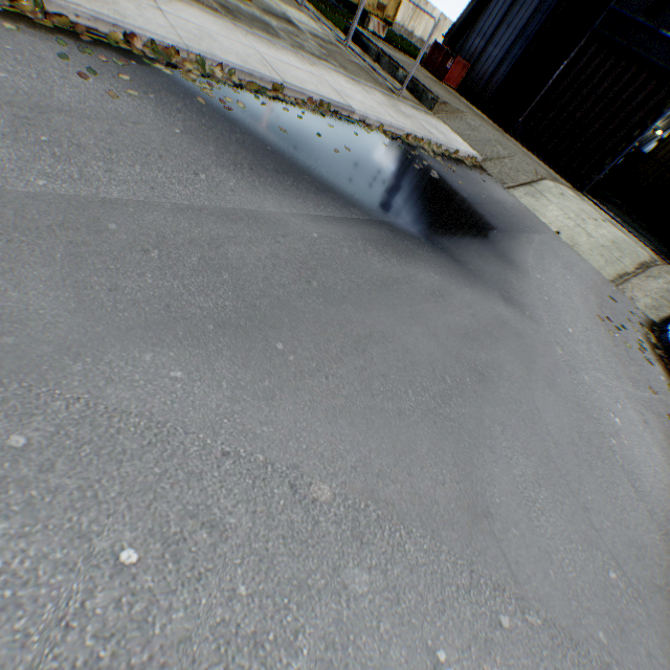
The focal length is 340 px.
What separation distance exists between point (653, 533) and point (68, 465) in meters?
5.15

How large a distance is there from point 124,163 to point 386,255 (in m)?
3.10

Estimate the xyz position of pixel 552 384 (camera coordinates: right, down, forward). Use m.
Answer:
(2.87, 0.66, 4.43)

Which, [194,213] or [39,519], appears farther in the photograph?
[194,213]

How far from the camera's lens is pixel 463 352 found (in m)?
3.94

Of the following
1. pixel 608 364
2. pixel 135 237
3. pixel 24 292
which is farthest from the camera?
pixel 608 364

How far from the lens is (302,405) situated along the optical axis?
250cm

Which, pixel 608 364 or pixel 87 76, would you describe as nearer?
pixel 87 76

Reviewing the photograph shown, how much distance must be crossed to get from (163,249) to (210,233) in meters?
0.53

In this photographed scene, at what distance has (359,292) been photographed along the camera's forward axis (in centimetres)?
373

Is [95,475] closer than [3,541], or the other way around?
[3,541]

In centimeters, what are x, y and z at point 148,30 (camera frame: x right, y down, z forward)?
(-285, -463, 510)

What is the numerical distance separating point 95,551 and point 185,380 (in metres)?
0.97

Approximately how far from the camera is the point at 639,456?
4289 mm

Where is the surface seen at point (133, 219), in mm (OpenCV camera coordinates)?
(-1733, -995, 2881)

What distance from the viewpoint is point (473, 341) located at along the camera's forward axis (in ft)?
13.8

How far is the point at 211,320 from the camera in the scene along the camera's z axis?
102 inches

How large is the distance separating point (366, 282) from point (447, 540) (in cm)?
263

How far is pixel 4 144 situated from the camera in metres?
2.74

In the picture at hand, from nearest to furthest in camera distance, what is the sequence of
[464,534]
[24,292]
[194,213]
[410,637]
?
[410,637], [24,292], [464,534], [194,213]

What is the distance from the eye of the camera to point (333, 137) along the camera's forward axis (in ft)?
21.5

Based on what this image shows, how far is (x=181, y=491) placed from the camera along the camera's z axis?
5.97ft

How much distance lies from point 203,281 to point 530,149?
18.7 meters
